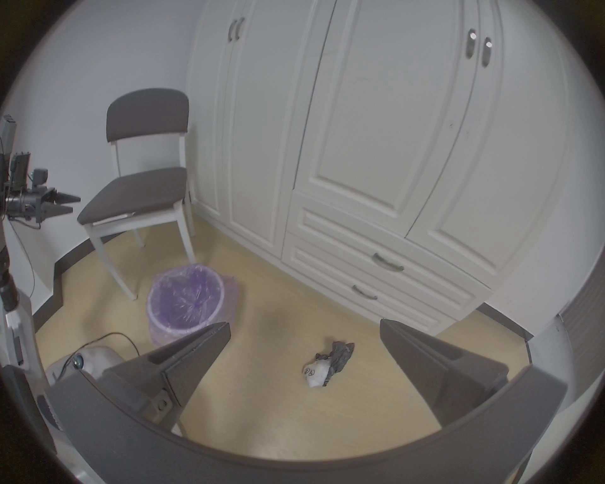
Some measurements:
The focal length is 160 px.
### I want to know how far the surface at (262, 376) is from the surface at (421, 123).
0.869 m

### Which is closer to the camera if you compare the surface at (223, 252) and the surface at (262, 376)?
The surface at (262, 376)

### Please compare the surface at (265, 212) and the surface at (310, 209) and say which is nearer to the camera.
The surface at (310, 209)

### How much distance separates the camera from the surface at (261, 137)?
0.512 m

